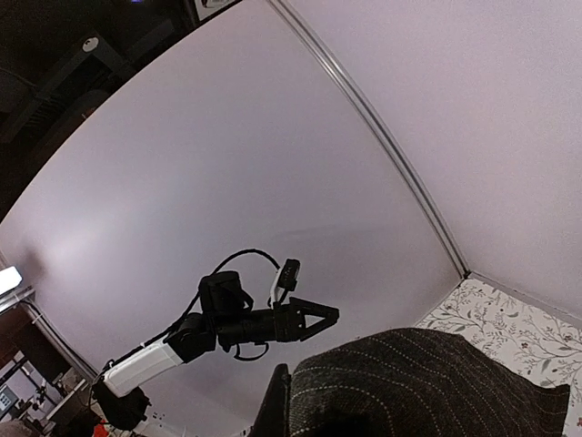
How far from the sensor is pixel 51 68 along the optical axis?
1.72 metres

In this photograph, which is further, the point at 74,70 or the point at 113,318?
the point at 74,70

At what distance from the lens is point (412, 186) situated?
0.74 metres

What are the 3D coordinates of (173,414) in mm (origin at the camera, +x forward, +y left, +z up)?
(724, 345, -569)

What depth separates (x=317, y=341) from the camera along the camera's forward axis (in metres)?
0.77

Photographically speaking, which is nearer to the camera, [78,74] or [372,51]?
[372,51]

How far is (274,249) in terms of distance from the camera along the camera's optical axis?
718mm

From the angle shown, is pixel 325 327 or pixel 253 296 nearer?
pixel 325 327

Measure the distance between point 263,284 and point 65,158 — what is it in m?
0.58

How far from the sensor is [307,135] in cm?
69.9

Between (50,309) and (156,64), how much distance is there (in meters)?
0.70

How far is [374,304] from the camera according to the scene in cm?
77.7

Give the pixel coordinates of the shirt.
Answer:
(426,381)

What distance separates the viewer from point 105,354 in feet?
2.22

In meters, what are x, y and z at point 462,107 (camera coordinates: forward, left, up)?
(0.427, -0.273, 0.175)

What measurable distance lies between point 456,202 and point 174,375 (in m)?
0.83

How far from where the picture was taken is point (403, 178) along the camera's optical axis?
0.75 m

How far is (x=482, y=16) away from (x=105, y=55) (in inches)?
108.32
